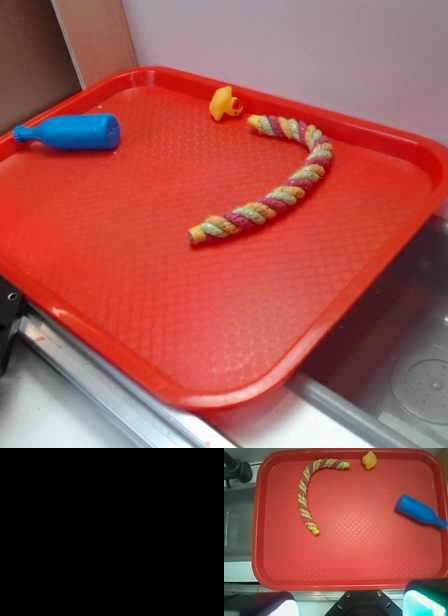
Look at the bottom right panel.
Before I do anything, I need to know how wide the duck at (369, 460) is. about 3.1 centimetres
Width of the bottle at (420, 511) please. about 3.4 centimetres
